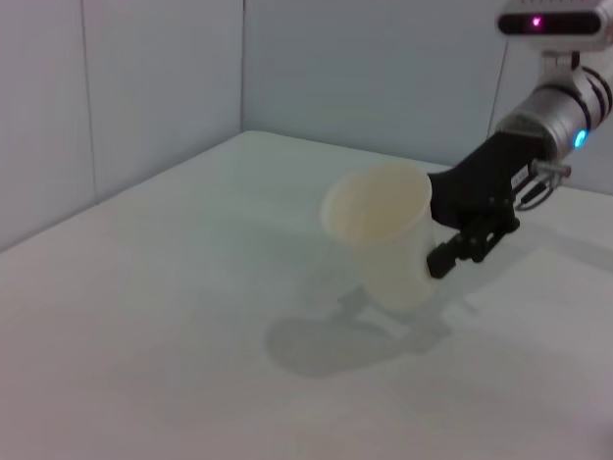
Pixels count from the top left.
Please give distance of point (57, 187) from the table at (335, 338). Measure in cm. approx. 32 cm
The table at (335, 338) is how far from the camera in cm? approx. 46 cm
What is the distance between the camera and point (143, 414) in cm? approx. 37 cm
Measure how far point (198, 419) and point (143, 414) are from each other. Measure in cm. approx. 3 cm
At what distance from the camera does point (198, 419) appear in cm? approx. 37 cm
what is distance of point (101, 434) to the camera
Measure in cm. approx. 35 cm
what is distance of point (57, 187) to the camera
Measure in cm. approx. 59 cm
